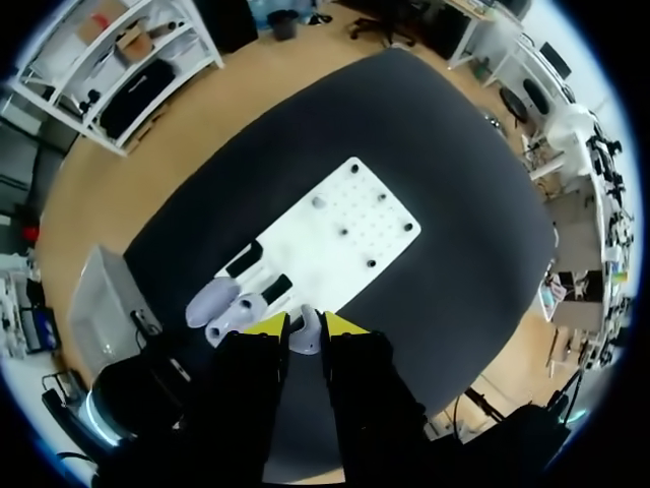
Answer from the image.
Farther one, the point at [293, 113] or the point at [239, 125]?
The point at [239, 125] sits farther back.

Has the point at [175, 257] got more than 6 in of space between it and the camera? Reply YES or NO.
YES

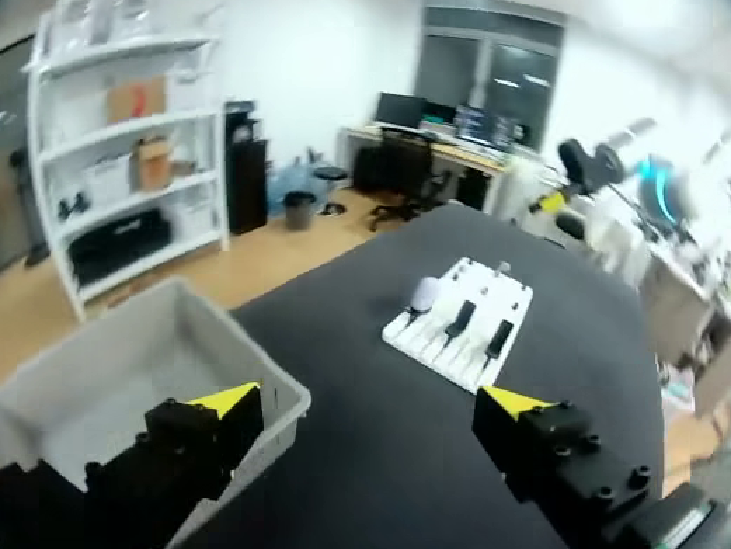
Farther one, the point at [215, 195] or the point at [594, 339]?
The point at [215, 195] sits farther back.

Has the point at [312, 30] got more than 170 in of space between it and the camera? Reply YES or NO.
NO

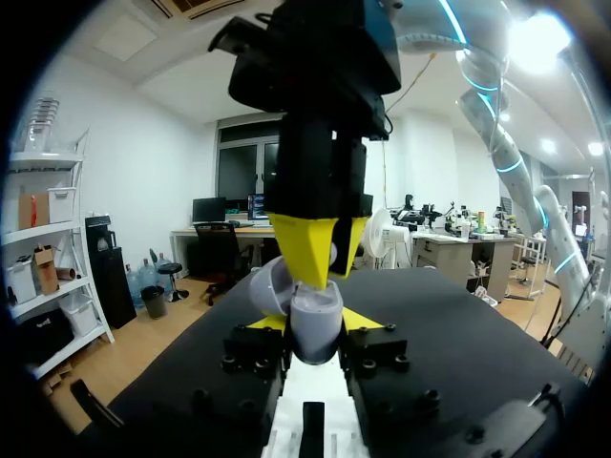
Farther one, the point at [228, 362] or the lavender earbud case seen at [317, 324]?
The lavender earbud case seen at [317, 324] sits farther back.

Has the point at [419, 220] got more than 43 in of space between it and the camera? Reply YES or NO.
YES

